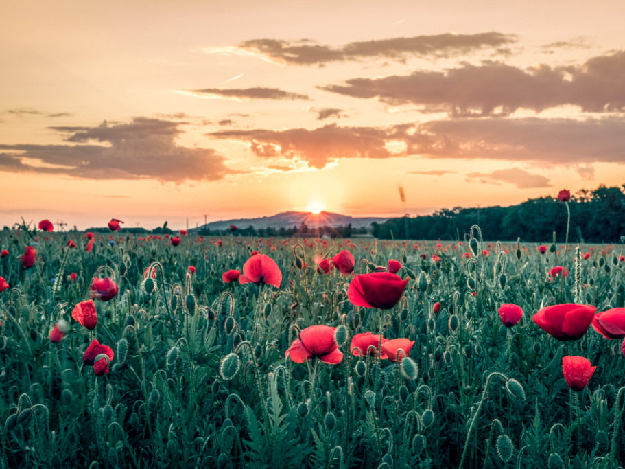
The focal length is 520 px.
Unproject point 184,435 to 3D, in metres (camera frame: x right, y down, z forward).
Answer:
(-0.46, 0.72, 1.86)

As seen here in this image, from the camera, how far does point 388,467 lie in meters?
1.53

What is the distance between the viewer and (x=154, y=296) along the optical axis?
12.5 feet

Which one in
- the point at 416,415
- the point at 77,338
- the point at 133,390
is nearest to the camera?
the point at 416,415

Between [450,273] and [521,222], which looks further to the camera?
[521,222]

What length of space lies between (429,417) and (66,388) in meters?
1.48

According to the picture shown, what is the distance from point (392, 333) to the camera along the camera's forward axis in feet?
10.2

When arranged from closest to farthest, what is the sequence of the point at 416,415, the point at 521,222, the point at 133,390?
the point at 416,415
the point at 133,390
the point at 521,222

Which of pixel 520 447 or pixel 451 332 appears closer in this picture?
pixel 520 447

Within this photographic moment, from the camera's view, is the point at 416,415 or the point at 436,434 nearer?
the point at 416,415

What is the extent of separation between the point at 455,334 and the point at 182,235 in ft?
33.3

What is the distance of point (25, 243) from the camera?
6.51m

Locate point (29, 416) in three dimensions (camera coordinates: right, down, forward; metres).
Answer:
(-1.01, 0.65, 1.88)

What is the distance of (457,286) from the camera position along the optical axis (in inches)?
160

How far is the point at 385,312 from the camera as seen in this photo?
8.92 feet

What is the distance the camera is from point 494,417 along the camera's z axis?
2240 mm

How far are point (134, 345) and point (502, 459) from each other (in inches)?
69.8

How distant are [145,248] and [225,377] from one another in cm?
632

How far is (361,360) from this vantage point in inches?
83.4

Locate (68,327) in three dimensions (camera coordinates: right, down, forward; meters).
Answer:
(-1.21, 0.46, 2.59)

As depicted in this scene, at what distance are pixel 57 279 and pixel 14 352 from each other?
33.0 inches

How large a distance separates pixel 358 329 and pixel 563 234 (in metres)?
47.1

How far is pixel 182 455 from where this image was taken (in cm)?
185
